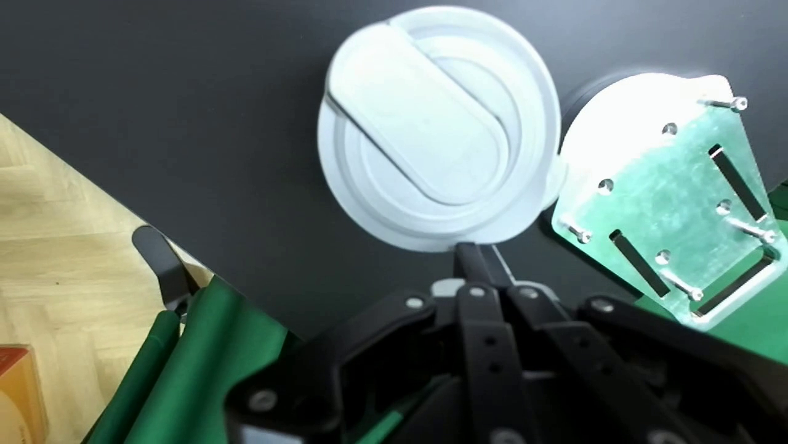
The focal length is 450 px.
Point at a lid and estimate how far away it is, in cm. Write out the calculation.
Location: (439, 122)
Opposite edges: (318, 148), (558, 109)
Apparent size = sqrt((558 - 318)^2 + (148 - 109)^2) = 243 px
Real size: about 8.6 cm
Distance = focal length * real size / apparent size = 450 * 8.6 / 243 = 15.9 cm
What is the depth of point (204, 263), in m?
0.41
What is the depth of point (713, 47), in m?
0.39
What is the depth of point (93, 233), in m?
1.12
